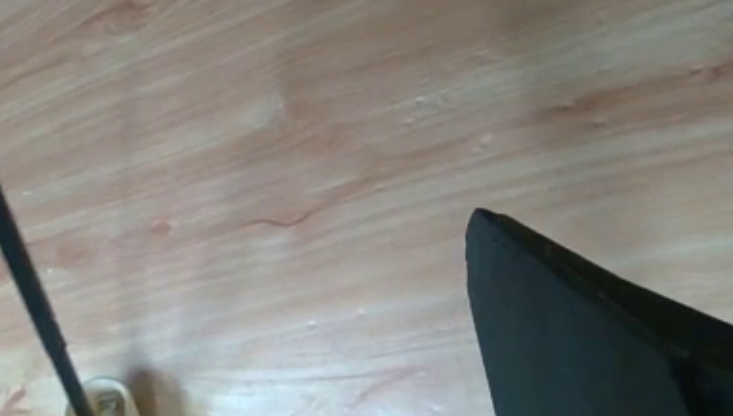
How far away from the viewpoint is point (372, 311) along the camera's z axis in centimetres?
29.8

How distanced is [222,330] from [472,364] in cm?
9.7

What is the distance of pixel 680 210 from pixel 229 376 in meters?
0.17

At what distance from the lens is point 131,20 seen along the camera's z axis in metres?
0.35

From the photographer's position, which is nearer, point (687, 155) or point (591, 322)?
point (591, 322)

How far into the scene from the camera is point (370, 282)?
0.30 meters

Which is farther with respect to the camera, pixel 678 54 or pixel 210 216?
pixel 210 216

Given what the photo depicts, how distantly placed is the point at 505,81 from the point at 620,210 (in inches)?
2.18

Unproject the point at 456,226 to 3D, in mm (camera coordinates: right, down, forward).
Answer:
(29, 6, 289)

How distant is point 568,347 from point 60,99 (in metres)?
0.31

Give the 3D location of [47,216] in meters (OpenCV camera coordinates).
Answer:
(-0.146, 0.005, 0.362)

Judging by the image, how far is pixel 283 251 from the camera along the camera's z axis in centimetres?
31.3

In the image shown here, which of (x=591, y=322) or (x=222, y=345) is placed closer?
(x=591, y=322)

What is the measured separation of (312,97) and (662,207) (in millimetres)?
125

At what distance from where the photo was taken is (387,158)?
301 millimetres

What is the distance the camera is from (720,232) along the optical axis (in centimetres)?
26.0

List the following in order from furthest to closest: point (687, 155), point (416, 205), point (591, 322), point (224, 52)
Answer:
point (224, 52) → point (416, 205) → point (687, 155) → point (591, 322)

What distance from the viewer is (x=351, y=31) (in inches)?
12.23

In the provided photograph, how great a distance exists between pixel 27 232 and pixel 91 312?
0.178ft

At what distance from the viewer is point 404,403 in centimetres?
29.1

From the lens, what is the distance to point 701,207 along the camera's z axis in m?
0.26

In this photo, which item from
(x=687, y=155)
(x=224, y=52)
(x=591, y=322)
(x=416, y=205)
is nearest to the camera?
(x=591, y=322)

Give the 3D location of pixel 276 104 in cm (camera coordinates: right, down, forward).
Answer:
(-3.6, -4.0, 32.1)
